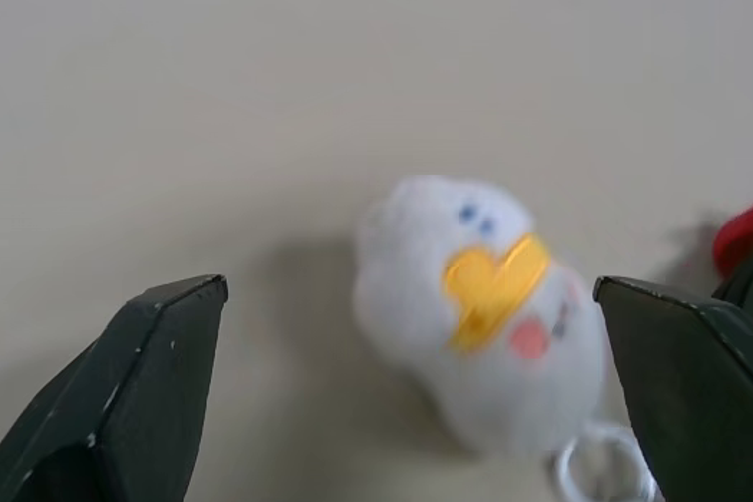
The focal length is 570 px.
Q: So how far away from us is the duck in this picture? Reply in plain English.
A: 123 mm or so.
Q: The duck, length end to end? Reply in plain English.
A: It measures roughly 70 mm.
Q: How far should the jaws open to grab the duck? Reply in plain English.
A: Best guess: 44 mm.
